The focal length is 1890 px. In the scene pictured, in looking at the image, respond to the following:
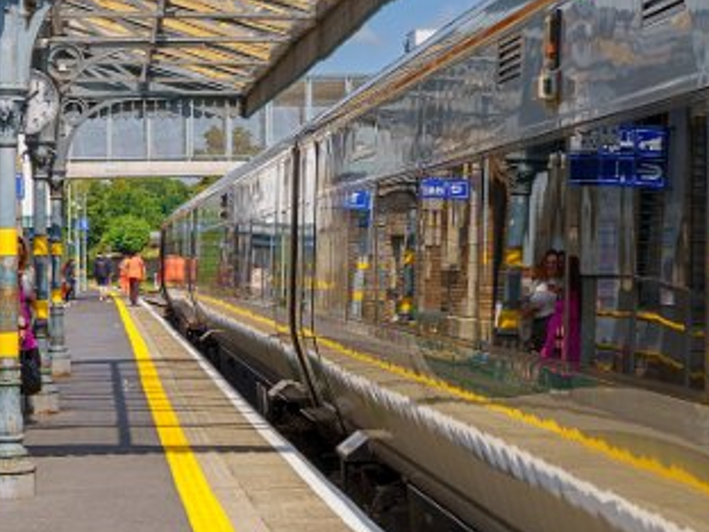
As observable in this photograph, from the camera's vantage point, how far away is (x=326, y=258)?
1324 cm

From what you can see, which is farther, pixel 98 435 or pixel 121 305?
pixel 121 305

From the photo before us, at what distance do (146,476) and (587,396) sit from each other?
584 centimetres

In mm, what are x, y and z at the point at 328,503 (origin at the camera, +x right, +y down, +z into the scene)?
(-138, 1250, 9986)

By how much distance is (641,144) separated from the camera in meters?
5.47

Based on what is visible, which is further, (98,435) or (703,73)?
(98,435)

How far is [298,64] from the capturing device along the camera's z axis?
15.0 meters

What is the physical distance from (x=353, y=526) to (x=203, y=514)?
0.92 meters

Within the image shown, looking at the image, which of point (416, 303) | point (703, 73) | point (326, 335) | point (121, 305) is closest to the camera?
point (703, 73)

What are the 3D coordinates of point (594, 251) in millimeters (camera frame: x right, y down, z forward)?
(757, -47, 5981)

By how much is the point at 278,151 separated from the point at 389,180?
8.19m

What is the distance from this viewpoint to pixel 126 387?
19866 millimetres

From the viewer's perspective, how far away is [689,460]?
16.1 ft

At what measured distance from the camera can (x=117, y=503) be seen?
1017cm

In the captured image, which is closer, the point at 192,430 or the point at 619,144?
the point at 619,144

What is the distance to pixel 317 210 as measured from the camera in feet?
46.3

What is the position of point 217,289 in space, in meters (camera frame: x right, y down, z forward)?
(-1.91, 0.33, 26.21)

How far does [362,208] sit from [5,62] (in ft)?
7.58

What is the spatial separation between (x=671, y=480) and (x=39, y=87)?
11.7 meters

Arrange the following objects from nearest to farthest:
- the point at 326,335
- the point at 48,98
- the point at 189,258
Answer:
1. the point at 326,335
2. the point at 48,98
3. the point at 189,258

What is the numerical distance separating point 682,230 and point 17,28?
258 inches

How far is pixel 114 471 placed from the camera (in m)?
11.6

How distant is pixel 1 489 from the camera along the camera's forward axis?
10.5 m
